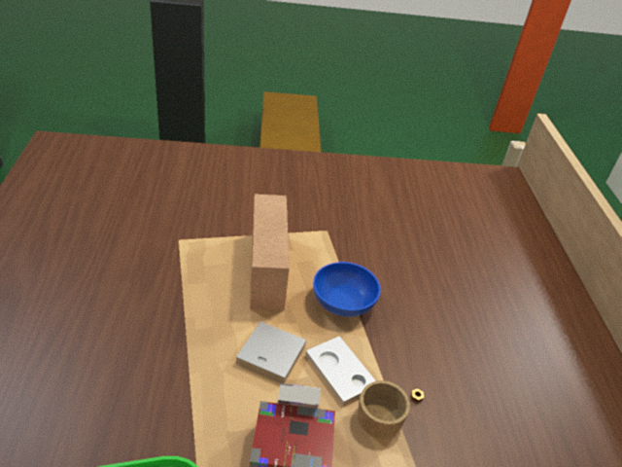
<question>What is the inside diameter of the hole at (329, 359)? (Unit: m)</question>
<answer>0.031 metres</answer>
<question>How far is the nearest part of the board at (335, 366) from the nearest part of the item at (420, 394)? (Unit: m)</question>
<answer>0.052 metres</answer>
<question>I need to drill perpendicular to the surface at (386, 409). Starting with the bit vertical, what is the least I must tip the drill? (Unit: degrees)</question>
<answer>0°</answer>
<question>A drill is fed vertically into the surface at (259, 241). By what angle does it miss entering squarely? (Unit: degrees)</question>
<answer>0°</answer>
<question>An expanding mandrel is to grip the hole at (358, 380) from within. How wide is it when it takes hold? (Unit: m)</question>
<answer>0.023 metres</answer>
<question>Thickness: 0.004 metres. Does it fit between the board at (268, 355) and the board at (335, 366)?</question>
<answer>Yes</answer>
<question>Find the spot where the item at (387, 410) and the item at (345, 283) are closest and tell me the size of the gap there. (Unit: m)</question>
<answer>0.135 metres</answer>
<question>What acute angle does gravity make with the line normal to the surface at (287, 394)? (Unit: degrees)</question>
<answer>24°</answer>
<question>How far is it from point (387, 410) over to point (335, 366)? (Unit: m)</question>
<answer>0.099 metres</answer>
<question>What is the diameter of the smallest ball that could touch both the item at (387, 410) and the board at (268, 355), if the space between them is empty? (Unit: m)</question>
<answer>0.111 metres</answer>
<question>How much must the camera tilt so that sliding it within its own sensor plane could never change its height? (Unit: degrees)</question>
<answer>51°</answer>
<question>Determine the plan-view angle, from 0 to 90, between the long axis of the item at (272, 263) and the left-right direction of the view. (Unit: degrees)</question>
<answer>87°</answer>
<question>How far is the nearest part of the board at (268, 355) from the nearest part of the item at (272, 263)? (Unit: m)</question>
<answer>0.040 metres</answer>
